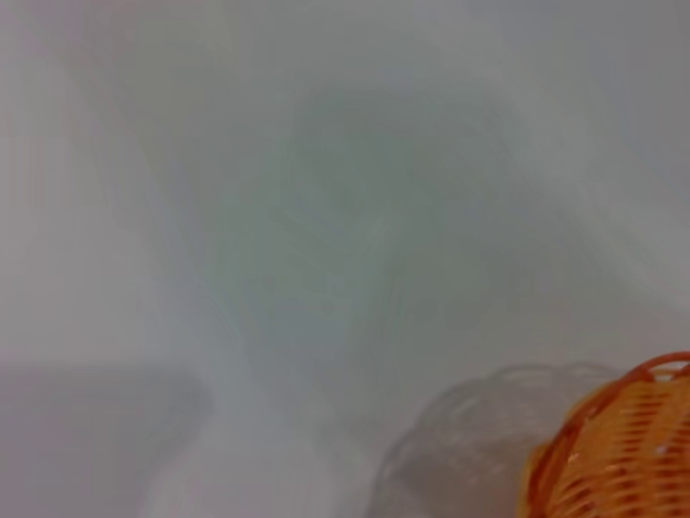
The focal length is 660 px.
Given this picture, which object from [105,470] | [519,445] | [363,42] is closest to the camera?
[105,470]

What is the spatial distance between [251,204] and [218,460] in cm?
9.7

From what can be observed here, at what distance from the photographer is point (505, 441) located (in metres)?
0.25

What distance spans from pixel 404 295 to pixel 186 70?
5.08 inches

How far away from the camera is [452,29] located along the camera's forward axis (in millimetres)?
327

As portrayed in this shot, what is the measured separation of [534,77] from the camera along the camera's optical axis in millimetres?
330

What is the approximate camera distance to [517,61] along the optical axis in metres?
0.33

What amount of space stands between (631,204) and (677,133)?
0.196ft

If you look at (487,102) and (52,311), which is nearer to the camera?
(52,311)

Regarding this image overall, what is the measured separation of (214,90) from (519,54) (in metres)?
0.16

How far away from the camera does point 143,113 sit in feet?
0.85

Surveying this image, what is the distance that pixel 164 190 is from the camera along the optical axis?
25.0 centimetres

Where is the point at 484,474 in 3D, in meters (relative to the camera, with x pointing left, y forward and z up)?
(-0.051, 0.244, -0.079)

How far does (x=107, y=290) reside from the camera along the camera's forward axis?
23.0cm

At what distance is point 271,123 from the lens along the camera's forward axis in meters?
0.28

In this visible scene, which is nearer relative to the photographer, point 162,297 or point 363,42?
point 162,297

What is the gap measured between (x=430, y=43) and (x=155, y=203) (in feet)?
0.51

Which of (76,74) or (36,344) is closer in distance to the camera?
(36,344)

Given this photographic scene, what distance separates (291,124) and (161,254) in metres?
0.08

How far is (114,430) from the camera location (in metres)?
0.21

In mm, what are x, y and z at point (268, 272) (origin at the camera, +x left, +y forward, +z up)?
(29, 250, -5)

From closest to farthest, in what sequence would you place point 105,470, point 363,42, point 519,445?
point 105,470, point 519,445, point 363,42

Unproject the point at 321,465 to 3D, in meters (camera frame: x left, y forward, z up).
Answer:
(0.008, 0.228, -0.071)
